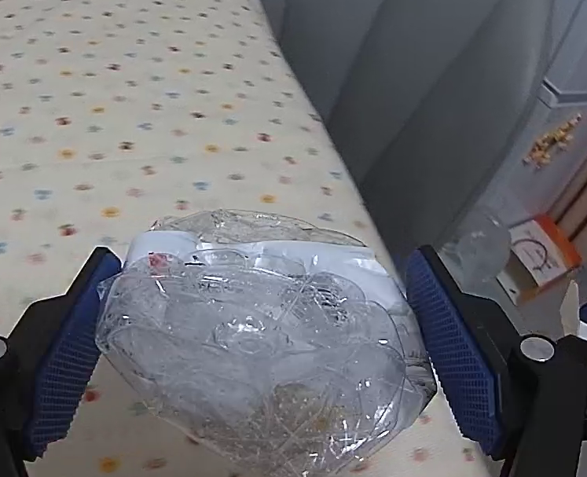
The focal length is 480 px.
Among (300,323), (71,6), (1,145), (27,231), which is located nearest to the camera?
(300,323)

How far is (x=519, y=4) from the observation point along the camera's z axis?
0.440 meters

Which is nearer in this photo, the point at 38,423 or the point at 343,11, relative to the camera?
the point at 38,423

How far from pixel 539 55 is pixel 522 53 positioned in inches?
0.79

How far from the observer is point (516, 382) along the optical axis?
79 millimetres

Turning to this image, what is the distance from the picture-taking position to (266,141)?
0.312 m

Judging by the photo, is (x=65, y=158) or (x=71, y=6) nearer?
(x=65, y=158)

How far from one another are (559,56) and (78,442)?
3.464ft

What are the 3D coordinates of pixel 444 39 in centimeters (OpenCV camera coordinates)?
(18.2, -22.5, 51.4)

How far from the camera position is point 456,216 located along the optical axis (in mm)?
516

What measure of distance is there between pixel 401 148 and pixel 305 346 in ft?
1.679

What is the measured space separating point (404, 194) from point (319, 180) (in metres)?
0.299

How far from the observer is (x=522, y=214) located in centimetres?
131.5

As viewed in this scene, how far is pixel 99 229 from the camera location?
0.762 ft

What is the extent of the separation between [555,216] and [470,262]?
1.948ft

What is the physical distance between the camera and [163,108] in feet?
1.003

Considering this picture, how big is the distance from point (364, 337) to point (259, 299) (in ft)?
0.080

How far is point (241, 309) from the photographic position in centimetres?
10.1

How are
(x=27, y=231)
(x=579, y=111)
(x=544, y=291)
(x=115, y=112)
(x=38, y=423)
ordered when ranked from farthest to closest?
(x=544, y=291) → (x=579, y=111) → (x=115, y=112) → (x=27, y=231) → (x=38, y=423)

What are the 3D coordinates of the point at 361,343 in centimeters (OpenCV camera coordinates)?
(1.5, 2.3, 10.4)

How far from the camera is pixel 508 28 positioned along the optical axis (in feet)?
1.469

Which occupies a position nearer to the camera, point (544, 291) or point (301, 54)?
point (301, 54)

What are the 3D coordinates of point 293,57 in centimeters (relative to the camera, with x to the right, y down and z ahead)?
(0.1, -24.7, 63.0)
